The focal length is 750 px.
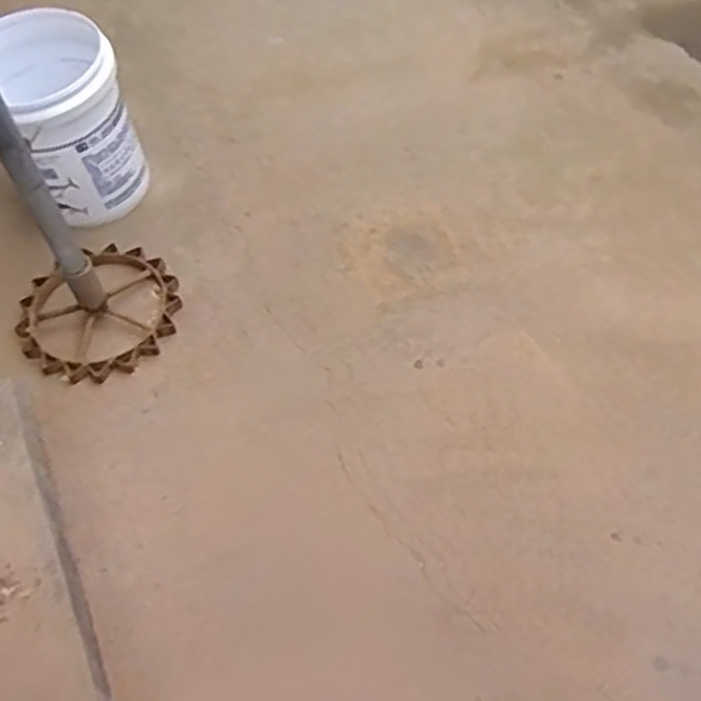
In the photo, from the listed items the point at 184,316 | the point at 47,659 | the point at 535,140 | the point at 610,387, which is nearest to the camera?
the point at 47,659

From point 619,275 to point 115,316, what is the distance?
979 millimetres

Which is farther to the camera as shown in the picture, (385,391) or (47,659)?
(385,391)

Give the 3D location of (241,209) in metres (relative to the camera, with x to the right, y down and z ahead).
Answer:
(-0.229, -0.298, 1.610)

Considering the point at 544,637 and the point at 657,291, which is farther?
the point at 657,291

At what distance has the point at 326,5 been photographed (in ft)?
6.172

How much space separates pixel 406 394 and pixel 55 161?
0.783 m

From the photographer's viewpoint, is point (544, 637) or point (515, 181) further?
point (515, 181)

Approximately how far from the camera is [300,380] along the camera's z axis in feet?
4.644

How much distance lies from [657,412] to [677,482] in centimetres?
12.9

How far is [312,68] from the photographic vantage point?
1794 millimetres

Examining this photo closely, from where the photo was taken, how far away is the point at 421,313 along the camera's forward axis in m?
1.454

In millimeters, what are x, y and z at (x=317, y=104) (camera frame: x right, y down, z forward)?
(-74, -567, 1741)

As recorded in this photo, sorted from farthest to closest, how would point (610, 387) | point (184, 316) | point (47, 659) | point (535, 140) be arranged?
point (535, 140) → point (184, 316) → point (610, 387) → point (47, 659)

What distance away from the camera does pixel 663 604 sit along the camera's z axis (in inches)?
45.39

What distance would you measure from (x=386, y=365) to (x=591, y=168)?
64.7 cm

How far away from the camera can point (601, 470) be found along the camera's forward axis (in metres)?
1.268

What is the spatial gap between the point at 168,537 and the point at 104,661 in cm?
21.0

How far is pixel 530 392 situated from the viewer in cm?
135.0

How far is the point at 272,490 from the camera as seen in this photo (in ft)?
4.311

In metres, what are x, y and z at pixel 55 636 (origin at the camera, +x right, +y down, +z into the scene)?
(-0.434, 0.423, 1.133)

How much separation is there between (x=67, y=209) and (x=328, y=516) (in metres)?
0.801

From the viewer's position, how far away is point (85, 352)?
4.699 feet
